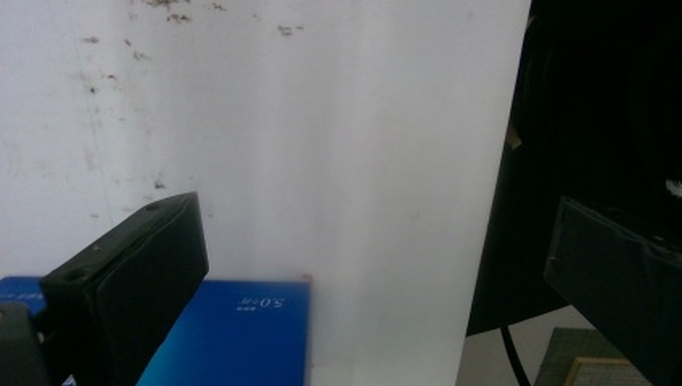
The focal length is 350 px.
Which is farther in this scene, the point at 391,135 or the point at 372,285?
the point at 372,285

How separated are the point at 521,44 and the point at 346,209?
0.169 m

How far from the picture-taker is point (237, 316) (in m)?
0.246

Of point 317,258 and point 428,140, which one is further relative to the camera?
point 317,258

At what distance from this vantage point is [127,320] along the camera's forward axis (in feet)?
0.212

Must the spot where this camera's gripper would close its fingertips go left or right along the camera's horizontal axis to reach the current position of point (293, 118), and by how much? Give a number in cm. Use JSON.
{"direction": "left", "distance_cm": 4.3}

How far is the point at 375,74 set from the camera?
23.8 cm

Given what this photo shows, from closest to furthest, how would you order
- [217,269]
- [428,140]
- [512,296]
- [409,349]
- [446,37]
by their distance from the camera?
[446,37] → [428,140] → [217,269] → [409,349] → [512,296]

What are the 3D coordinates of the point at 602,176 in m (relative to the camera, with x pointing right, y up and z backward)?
(0.294, 0.018, -0.386)

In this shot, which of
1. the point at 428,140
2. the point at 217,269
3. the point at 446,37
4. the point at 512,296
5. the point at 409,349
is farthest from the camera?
the point at 512,296

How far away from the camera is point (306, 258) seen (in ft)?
0.926

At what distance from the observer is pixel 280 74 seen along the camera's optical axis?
23.5 centimetres

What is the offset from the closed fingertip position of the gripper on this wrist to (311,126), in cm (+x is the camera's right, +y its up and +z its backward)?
(-3.1, 5.4, -13.5)

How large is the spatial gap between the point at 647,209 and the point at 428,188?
0.284m

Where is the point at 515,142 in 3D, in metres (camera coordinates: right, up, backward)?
(0.287, 0.082, -0.566)

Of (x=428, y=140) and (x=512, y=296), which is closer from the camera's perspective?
(x=428, y=140)

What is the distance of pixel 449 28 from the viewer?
0.231 meters

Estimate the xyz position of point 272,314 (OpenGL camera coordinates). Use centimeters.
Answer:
(-4.8, -8.7, -24.9)

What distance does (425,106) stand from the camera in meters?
0.247

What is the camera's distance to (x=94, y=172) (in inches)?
9.87

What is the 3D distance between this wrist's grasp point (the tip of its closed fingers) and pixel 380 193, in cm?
15.6

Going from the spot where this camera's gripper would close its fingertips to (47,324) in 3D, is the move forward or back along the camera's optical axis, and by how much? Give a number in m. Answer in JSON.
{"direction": "back", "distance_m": 0.056}

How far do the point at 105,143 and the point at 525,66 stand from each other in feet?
1.705

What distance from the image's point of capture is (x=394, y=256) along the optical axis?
0.286 metres

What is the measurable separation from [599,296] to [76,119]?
297mm

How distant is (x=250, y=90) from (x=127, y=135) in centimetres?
9.3

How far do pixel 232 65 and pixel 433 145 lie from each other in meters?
0.151
